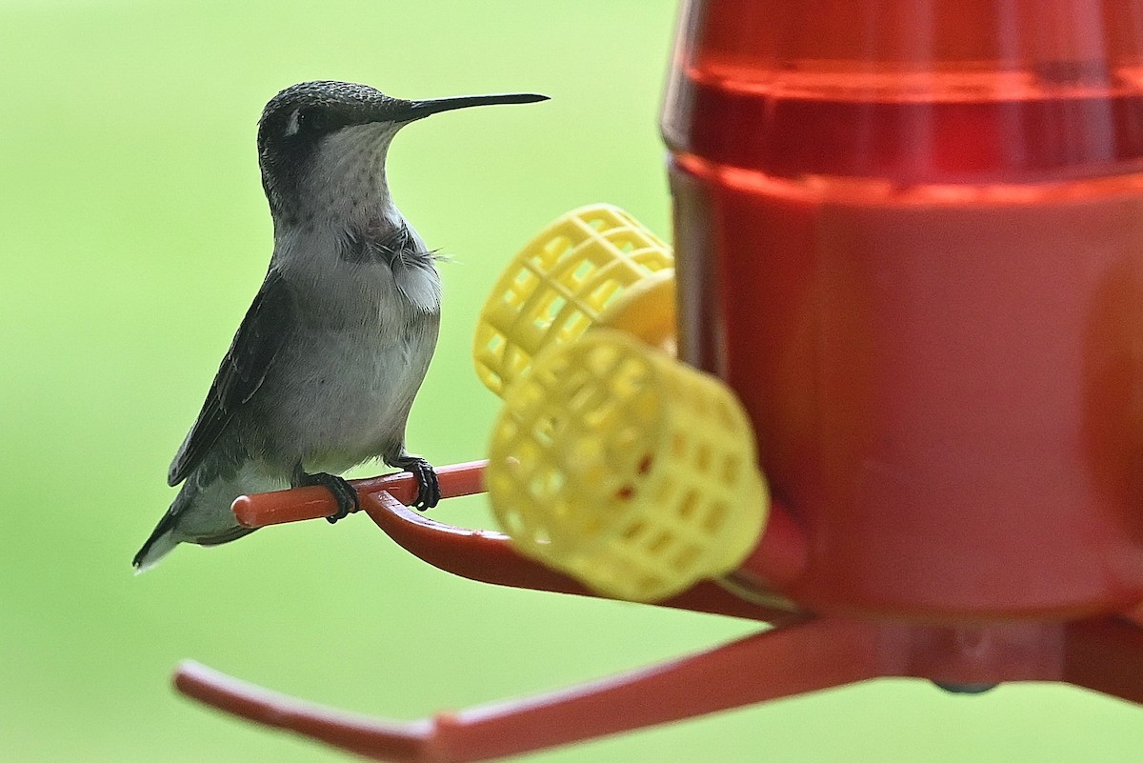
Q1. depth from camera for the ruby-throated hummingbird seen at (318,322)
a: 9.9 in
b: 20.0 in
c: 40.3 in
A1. a

